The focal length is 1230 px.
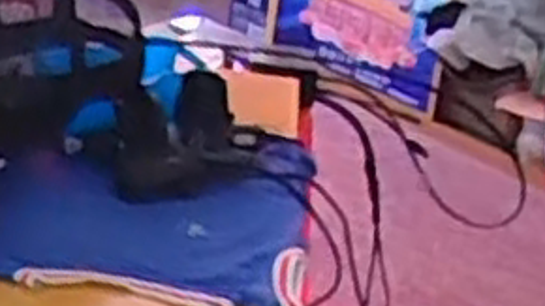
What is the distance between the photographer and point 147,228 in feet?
3.287

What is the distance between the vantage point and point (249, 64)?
53.82 inches

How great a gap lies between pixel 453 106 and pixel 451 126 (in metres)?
0.041

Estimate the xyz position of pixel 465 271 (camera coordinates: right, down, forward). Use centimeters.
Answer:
(31.6, 19.5, 206.8)

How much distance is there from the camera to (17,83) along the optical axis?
1.043 metres

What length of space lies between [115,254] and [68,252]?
3.8cm

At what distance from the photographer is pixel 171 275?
0.950 metres

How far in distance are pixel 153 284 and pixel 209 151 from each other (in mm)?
188

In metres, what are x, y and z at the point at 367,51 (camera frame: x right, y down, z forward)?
(0.207, -0.223, 2.719)

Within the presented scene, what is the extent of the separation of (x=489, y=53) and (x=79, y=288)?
164.1cm

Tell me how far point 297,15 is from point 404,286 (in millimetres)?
989

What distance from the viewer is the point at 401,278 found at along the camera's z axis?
2204 millimetres

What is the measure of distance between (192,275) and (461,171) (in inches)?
63.51

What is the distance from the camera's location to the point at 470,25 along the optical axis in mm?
2449

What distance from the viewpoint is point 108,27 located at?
1.171 m

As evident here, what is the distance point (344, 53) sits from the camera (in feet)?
9.008

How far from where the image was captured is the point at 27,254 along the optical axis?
932 millimetres

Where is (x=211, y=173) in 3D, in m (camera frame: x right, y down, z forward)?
(-0.054, 0.018, 1.076)
